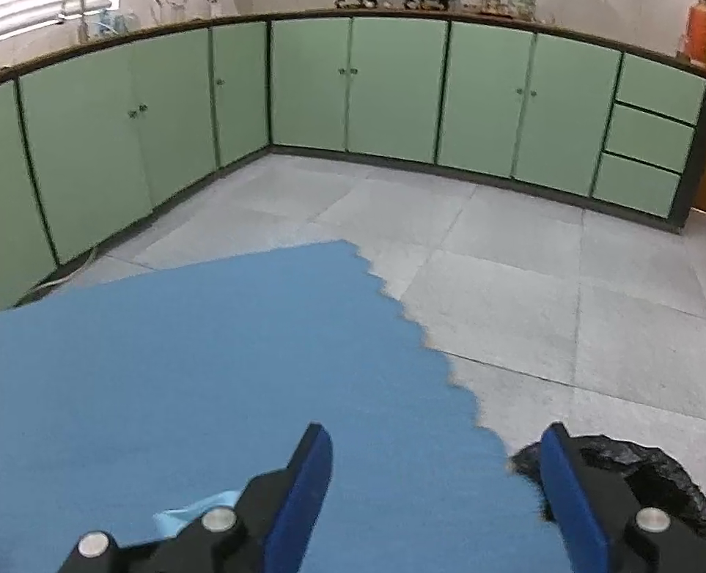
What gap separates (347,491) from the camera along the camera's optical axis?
23.1 centimetres

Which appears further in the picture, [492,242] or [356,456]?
[492,242]

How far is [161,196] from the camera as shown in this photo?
5.755 ft

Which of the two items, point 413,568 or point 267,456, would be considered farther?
point 267,456

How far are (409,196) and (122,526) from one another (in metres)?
1.773

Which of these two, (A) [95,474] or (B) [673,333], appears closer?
(A) [95,474]

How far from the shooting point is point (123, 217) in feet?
5.206

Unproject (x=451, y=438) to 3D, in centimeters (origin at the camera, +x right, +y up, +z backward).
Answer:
(5.8, -9.2, -25.6)

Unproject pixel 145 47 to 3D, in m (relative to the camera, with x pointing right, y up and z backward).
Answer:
(-0.827, 0.905, -1.409)

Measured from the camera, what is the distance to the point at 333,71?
2.018 metres

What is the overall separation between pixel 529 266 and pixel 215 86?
5.125 ft

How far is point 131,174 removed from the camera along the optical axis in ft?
5.117

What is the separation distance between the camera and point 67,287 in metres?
1.395

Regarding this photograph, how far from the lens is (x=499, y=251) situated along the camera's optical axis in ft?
4.861

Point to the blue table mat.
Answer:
(140, 371)

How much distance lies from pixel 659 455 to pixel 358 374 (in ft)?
1.391

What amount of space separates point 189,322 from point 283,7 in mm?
2785

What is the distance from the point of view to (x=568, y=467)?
0.286ft
